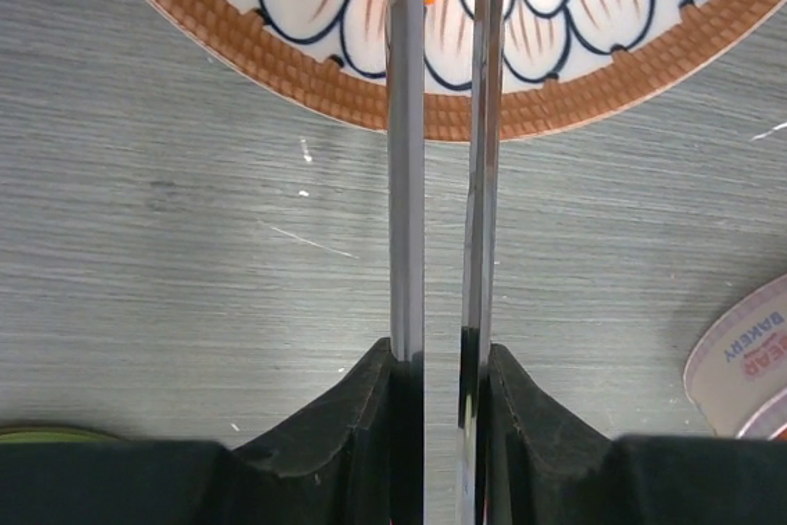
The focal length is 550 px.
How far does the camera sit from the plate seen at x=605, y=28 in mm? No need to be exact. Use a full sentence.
Seen from the camera, the plate seen at x=605, y=28 lies at a depth of 157 millimeters.
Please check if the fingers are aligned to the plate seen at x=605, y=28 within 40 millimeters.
nope
